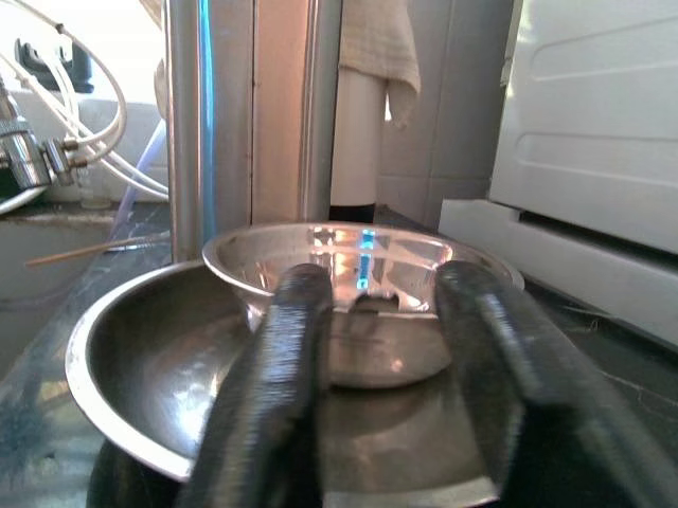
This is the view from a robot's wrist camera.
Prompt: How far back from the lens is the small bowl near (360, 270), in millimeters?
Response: 243 mm

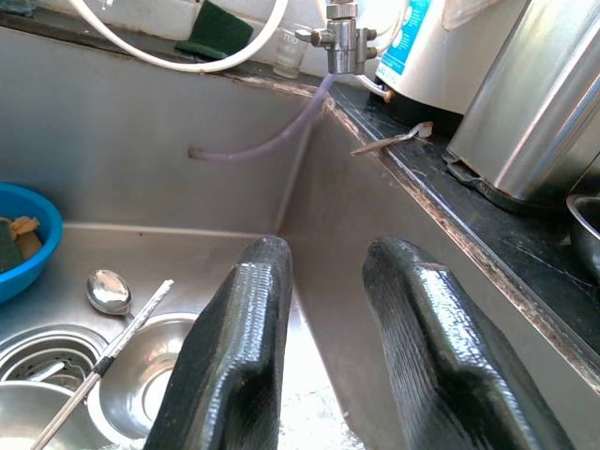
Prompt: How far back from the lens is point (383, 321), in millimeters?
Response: 86 mm

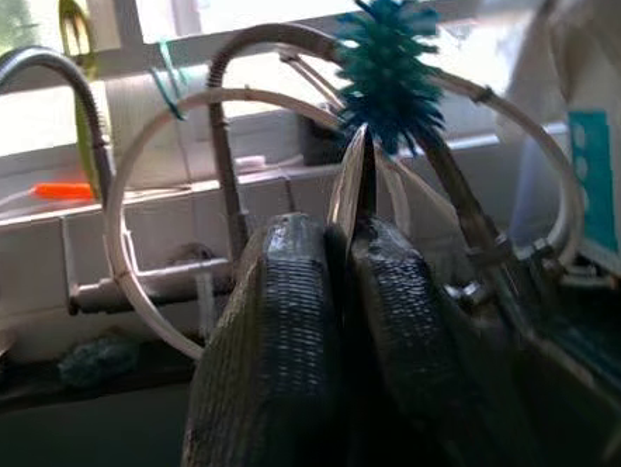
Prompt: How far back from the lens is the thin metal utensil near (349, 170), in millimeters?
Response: 100 mm

